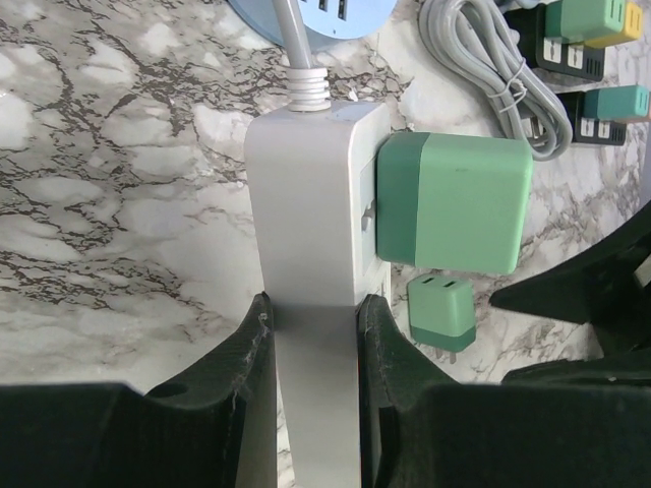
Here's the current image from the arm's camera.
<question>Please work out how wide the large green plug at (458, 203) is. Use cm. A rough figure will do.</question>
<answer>It measures about 4 cm.</answer>
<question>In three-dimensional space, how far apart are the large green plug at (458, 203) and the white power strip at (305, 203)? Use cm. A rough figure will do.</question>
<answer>Somewhere around 5 cm.</answer>
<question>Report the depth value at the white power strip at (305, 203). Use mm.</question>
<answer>118 mm from the camera.</answer>
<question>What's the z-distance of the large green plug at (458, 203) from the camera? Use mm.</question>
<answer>131 mm.</answer>
